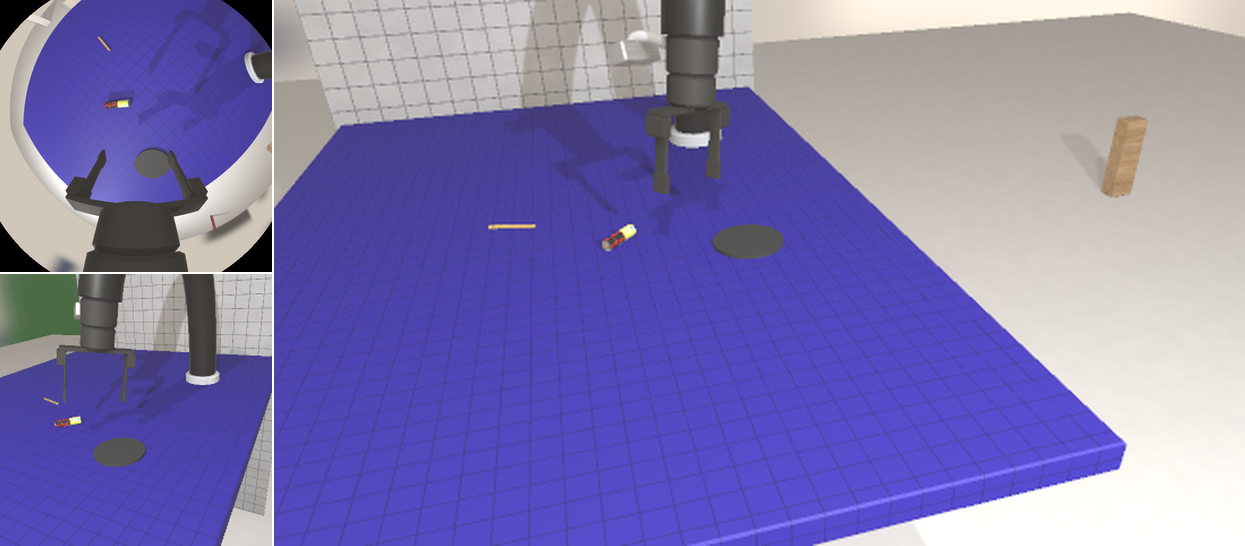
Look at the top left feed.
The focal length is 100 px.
far object the coaster at <152, 163> vs the battery at <117, 104> ... coaster
far object the surface at <83, 111> vs the surface at <169, 99> ... surface at <83, 111>
far object the surface at <234, 123> vs the surface at <55, 99> ... surface at <55, 99>
far object the surface at <96, 43> vs the surface at <95, 213> ... surface at <96, 43>
viewer distance to the surface at <130, 168> (millimeters) ... 250
distance between the coaster at <152, 163> and the surface at <169, 99> (millimeters) ... 147
est. distance the surface at <234, 123> to the surface at <95, 213> (millimeters) ... 307
